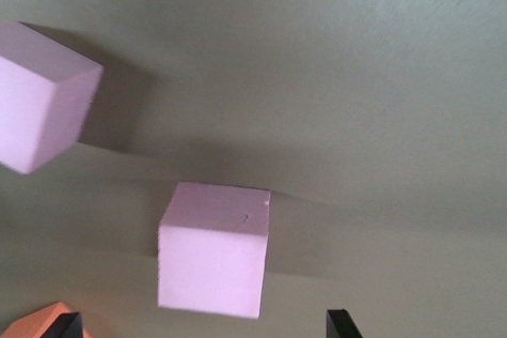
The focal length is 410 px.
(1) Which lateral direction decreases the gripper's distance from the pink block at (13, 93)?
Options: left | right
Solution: left
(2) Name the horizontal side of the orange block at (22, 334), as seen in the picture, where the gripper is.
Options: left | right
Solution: right
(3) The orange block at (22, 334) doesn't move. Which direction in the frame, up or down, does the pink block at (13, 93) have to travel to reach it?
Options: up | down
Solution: down
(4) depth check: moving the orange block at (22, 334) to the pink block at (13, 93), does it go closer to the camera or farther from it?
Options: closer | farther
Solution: closer
